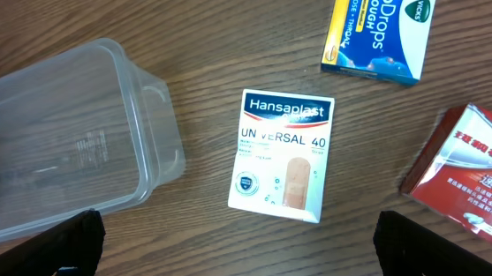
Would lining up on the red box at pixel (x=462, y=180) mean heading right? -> yes
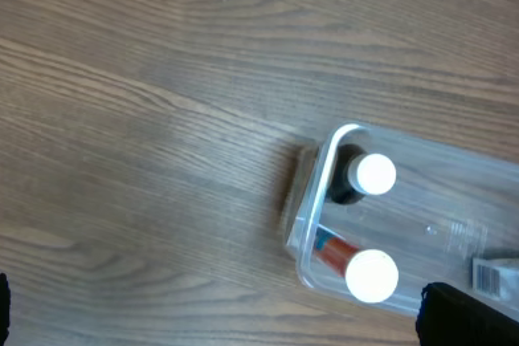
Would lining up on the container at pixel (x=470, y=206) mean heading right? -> yes
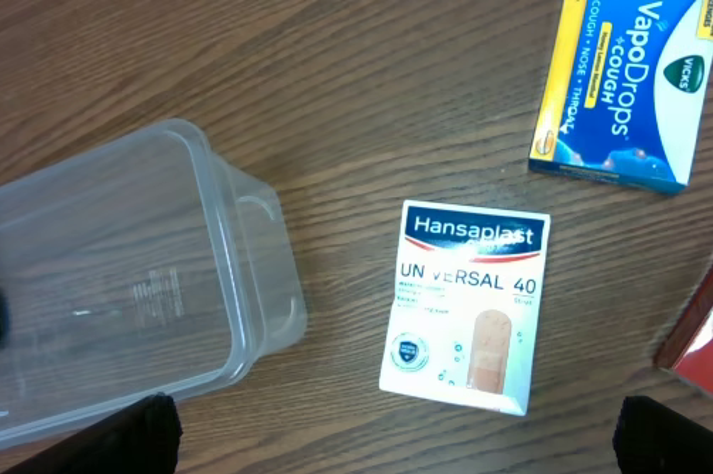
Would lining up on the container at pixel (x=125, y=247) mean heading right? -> no
